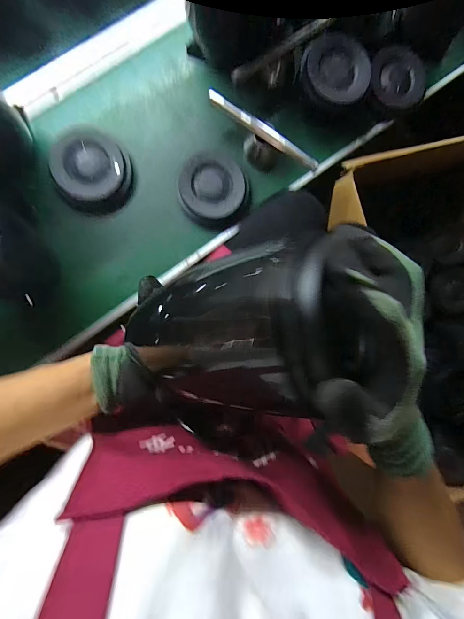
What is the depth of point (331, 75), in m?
0.505
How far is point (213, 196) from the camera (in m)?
0.522
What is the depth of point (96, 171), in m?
0.491
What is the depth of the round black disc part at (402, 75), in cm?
56.9
